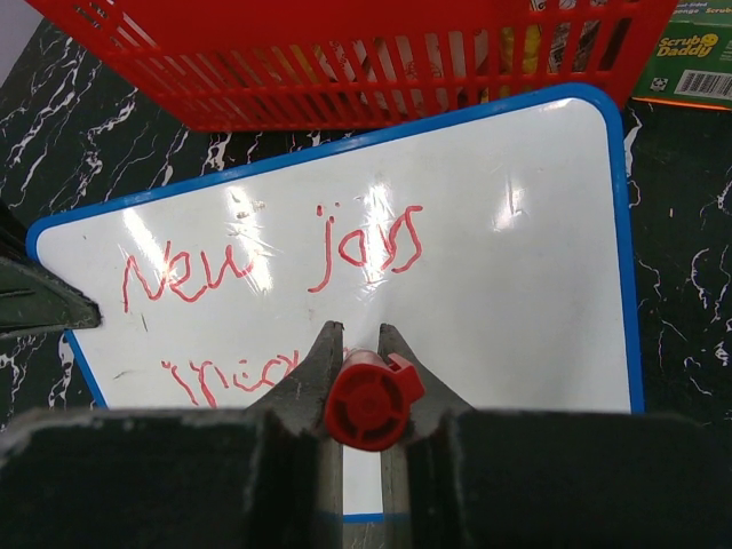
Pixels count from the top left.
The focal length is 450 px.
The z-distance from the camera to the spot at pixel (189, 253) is 230 millimeters.
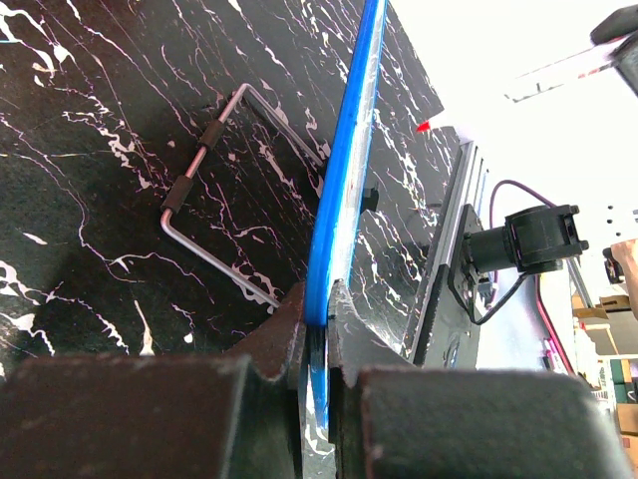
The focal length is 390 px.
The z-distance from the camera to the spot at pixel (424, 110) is 629 millimeters.
